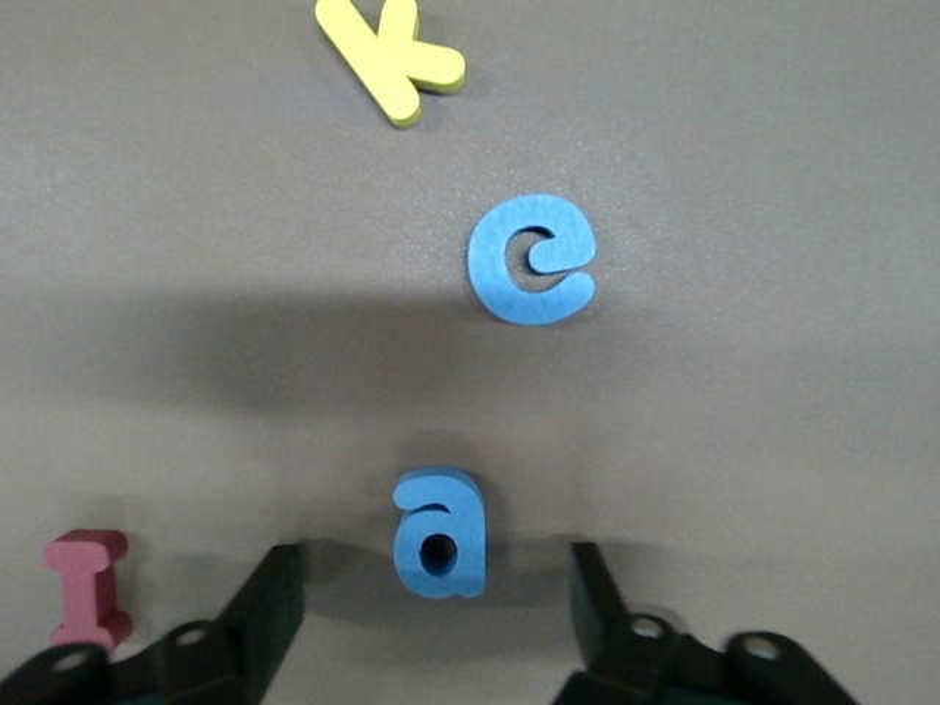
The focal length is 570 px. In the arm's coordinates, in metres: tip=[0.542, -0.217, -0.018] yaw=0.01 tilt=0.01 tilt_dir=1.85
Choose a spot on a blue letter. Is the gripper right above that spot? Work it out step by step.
Blue letter: pixel (442, 529)
Going straight down, the gripper lands at: (435, 561)
Error right in the image: about 0.003 m
Error up in the image: about 0.018 m
Image right, in the arm's axes = (cos(yaw), sin(yaw)) = (cos(0.01), sin(0.01)) = (1.000, 0.010)
Image up, in the arm's axes = (-sin(yaw), cos(yaw)) = (-0.010, 1.000)
Move = error right * image right + error up * image up = 0.003 * (1.000, 0.010) + 0.018 * (-0.010, 1.000) = (0.003, 0.018) m
Goal = tip + move = (0.542, -0.217) + (0.003, 0.018) = (0.545, -0.199) m
Length of the move = sqrt(0.003^2 + 0.018^2) = 0.018 m
Lined up (within 0.02 m)? 0.018 < 0.02, so yes
